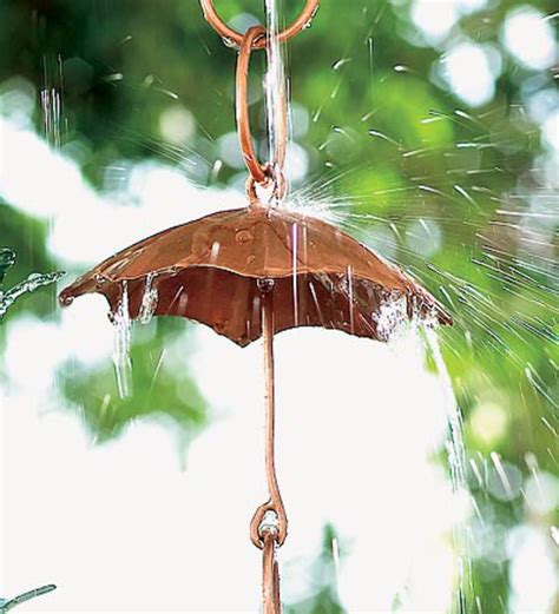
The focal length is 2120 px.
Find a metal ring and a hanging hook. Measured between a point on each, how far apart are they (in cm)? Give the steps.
Metal ring: pixel (244, 121), depth ≈ 58.4 cm
Hanging hook: pixel (269, 441), depth ≈ 58.9 cm
Gap in the image plane ≈ 8.8 cm
Depth gap = 58.9 − 58.4 = 0.5 cm
Distance = √(gap in the image plane² + depth gap²) = √(8.8² + 0.5²) = 8.8 cm
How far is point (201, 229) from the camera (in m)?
0.557
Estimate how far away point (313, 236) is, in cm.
55.3
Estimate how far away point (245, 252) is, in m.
0.547
